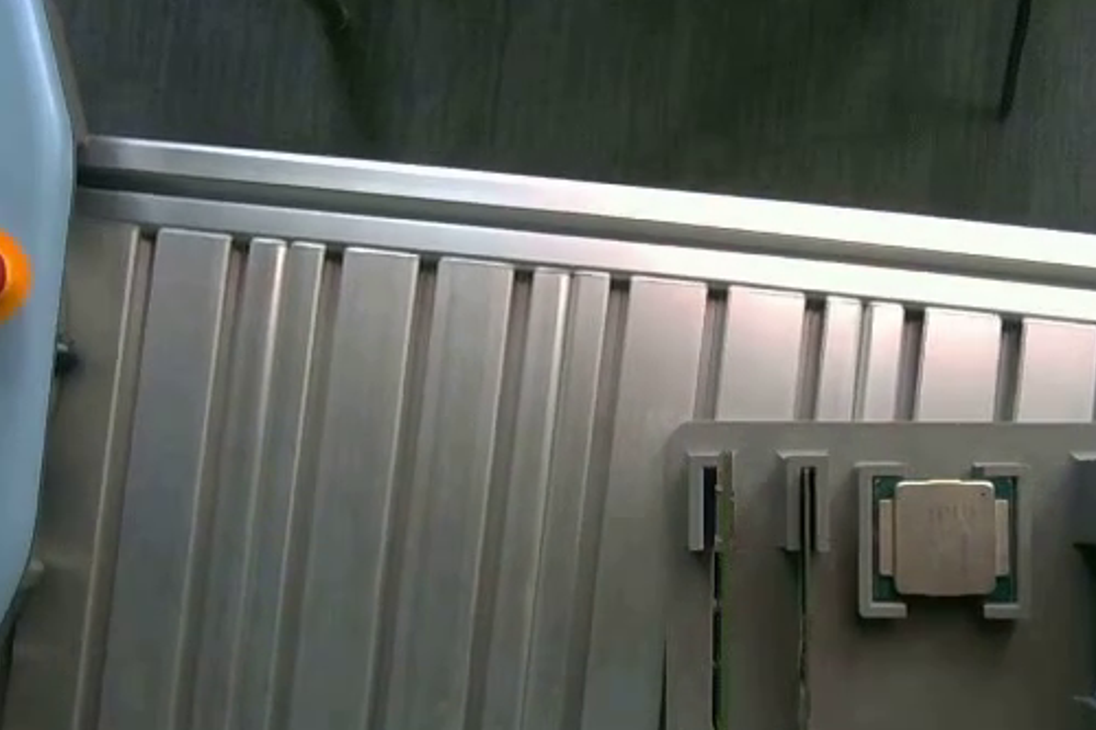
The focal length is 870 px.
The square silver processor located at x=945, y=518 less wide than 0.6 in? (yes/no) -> no
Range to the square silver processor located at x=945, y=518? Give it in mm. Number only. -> 325
